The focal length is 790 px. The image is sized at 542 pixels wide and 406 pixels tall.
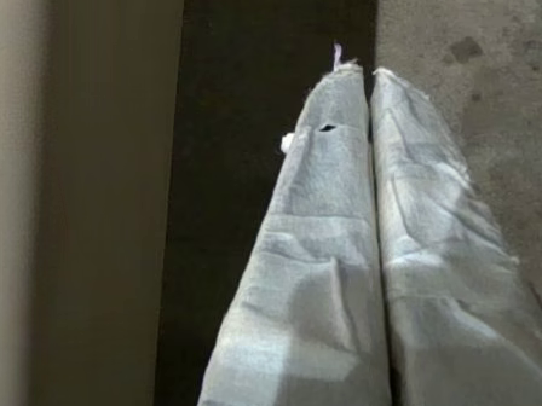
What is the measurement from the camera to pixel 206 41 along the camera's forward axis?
2.033 ft

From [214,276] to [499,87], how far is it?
0.27 meters

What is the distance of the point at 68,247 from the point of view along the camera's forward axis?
0.736ft

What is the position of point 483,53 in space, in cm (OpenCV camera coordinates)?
(16.7, -11.8, 60.7)

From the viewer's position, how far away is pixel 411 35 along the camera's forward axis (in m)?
0.61

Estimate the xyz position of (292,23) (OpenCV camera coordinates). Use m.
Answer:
(0.017, -0.143, 0.616)

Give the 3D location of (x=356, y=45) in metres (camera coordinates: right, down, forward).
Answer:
(0.067, -0.125, 0.612)

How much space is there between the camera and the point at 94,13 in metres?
0.24

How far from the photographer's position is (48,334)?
21.6cm

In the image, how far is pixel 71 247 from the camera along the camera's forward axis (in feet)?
0.74

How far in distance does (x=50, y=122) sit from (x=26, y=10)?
3.0 centimetres

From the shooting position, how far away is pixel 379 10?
611mm

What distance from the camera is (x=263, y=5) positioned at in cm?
61.6

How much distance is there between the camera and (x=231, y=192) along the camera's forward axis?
62.4 centimetres
